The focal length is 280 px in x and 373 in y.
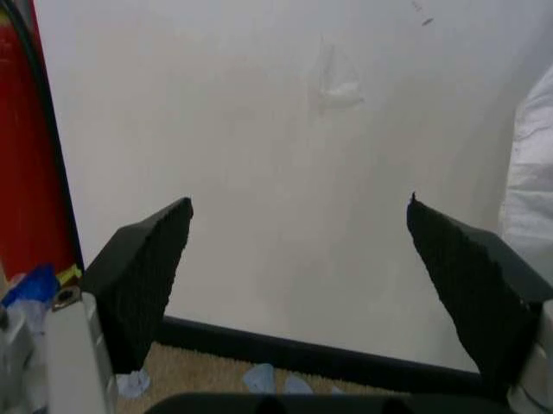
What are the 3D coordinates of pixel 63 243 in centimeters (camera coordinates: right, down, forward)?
(-39.0, 5.0, 50.7)

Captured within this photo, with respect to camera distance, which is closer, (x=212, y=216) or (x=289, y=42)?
(x=289, y=42)

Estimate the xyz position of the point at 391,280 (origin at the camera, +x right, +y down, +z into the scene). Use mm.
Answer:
(181, 85, 432)

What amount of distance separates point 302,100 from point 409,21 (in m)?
0.146

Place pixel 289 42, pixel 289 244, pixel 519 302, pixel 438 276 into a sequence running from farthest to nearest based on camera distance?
pixel 289 244 > pixel 289 42 > pixel 438 276 > pixel 519 302

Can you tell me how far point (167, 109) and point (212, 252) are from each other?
0.595 feet

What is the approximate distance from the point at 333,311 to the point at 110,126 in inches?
16.45

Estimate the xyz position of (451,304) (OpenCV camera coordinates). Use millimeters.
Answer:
(62, 25, 97)

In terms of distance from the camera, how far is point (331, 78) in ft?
1.202

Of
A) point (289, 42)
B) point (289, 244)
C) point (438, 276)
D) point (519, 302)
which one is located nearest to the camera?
point (519, 302)

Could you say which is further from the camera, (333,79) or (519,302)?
(333,79)

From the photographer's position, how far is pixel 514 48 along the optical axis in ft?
1.083

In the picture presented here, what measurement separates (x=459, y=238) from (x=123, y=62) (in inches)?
17.40

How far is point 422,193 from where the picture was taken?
1.280 feet

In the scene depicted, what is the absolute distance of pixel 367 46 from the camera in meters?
0.350

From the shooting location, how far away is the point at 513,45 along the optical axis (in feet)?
1.079

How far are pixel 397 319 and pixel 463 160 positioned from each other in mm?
206

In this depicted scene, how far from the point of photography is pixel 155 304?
9.1 centimetres

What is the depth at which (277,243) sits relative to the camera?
1.451ft

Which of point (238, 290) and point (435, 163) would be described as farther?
point (238, 290)

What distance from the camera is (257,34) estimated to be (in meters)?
0.363

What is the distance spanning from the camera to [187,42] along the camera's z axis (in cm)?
37.7

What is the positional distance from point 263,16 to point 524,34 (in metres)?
0.312
